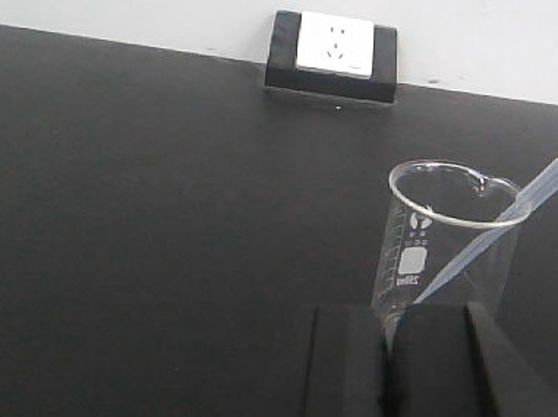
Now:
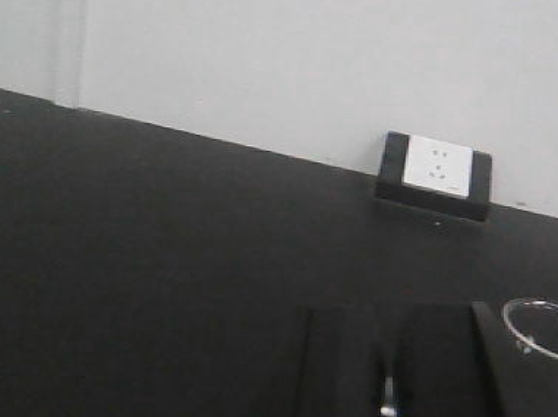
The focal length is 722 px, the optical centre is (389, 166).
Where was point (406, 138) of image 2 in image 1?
[298, 16]
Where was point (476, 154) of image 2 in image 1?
[378, 28]
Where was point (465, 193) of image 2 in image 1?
[367, 73]
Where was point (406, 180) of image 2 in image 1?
[300, 63]
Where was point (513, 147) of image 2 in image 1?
[418, 18]
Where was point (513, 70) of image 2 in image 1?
out of view
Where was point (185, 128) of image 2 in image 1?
[33, 25]
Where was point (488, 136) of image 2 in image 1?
[389, 8]
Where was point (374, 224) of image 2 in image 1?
[262, 113]
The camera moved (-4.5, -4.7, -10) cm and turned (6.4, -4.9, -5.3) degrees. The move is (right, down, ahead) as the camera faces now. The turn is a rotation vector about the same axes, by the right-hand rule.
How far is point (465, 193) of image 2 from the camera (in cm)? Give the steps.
Same point in image 1: (367, 73)
Lens distortion: small
Without the rotation = (367, 73) rotated by (-6.4, 4.9, 5.3) degrees = (434, 155)
Shift in y = 155 - 193 = -38 px
Pixels from centre = 155 - 166 = -11 px
Depth = (focal length * move down - pixels from centre * move ahead) / shift = (722 * (-4.7) - (-11) * (-10)) / (-38) = (-3393.4 - 110) / (-38) = -3503.4 / (-38) = 92.2 cm
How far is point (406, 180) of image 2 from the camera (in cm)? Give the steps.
Same point in image 1: (300, 63)
Lens distortion: small
Without the rotation = (300, 63) rotated by (-6.4, 4.9, 5.3) degrees = (369, 140)
Shift in y = 140 - 180 = -40 px
Pixels from centre = 140 - 166 = -26 px
Depth = (focal length * move down - pixels from centre * move ahead) / shift = (722 * (-4.7) - (-26) * (-10)) / (-40) = (-3393.4 - 260) / (-40) = -3653.4 / (-40) = 91.3 cm
